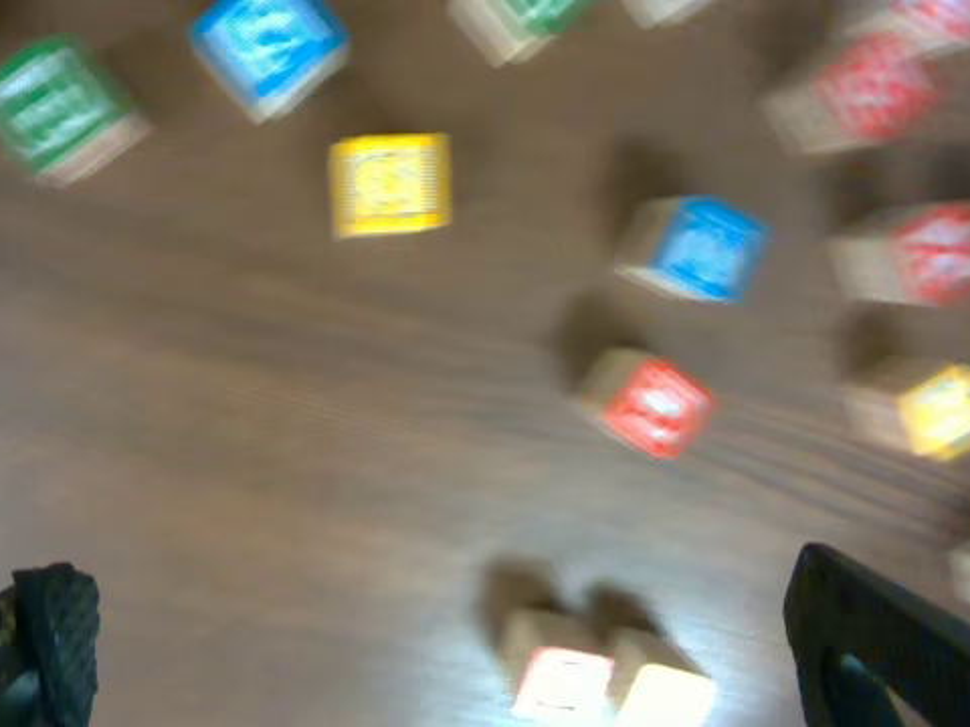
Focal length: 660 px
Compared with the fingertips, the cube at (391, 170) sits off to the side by 10 millimeters to the left.
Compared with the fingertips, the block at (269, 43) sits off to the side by 47 millimeters to the left.
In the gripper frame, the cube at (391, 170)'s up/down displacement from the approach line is 34 millimeters up.
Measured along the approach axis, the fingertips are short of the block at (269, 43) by 159 millimeters.
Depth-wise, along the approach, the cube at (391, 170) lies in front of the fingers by 154 millimeters.
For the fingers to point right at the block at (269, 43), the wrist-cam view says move up.
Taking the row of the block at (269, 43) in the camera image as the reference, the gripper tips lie below it.
